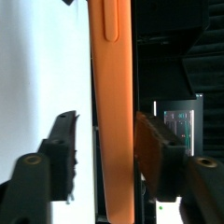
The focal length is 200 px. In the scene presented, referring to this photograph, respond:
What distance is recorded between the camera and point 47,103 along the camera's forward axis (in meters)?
0.235

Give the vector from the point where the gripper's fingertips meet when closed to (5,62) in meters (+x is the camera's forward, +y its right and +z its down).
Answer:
(0.045, -0.082, -0.048)

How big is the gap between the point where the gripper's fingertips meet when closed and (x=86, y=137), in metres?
0.297

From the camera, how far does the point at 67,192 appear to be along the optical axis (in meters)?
0.077

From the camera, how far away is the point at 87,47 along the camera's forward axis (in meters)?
0.435

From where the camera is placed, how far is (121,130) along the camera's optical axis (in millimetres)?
86

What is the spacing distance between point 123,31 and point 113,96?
2.5 cm

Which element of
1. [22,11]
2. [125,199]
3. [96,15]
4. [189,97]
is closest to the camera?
[96,15]

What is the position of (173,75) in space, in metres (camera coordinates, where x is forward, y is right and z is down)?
(1.188, 0.336, -0.207)

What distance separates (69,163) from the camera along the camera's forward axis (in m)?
0.077

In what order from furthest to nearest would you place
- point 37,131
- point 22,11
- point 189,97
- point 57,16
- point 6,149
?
point 189,97, point 57,16, point 37,131, point 22,11, point 6,149

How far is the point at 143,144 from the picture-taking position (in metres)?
0.095

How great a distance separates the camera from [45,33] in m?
0.234

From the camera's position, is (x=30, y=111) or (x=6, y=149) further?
(x=30, y=111)

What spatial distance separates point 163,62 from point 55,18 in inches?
40.82

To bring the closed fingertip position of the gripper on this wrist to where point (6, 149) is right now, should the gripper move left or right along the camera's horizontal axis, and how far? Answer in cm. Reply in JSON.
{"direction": "left", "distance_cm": 8.0}

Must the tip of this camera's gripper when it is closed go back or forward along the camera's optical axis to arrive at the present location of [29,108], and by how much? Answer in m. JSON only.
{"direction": "forward", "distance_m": 0.081}

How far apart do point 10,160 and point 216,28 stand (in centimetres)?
160.8

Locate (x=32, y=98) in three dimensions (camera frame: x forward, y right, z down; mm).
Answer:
(200, -82, -14)

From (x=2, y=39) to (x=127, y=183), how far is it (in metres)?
0.146

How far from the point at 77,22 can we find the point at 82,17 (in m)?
0.047

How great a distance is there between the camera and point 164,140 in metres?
0.080

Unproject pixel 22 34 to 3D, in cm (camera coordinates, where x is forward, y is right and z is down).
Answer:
(18.3, -8.6, -7.3)

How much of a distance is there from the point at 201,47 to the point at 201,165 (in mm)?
1560

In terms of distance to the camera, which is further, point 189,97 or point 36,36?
point 189,97

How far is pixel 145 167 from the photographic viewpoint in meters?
0.092

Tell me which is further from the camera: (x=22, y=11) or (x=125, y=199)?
(x=22, y=11)
